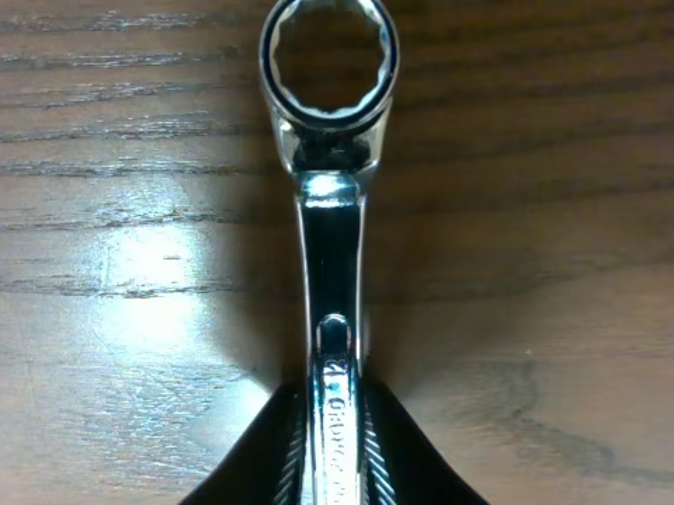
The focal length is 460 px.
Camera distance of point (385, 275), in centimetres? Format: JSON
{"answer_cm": 8.5}
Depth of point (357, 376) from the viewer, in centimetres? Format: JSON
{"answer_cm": 9.0}
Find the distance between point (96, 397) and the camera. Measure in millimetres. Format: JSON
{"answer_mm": 95}
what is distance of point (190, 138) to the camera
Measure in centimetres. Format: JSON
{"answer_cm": 7.3}
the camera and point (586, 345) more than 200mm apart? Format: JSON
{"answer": false}
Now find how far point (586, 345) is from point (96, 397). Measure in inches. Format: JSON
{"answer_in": 4.0}
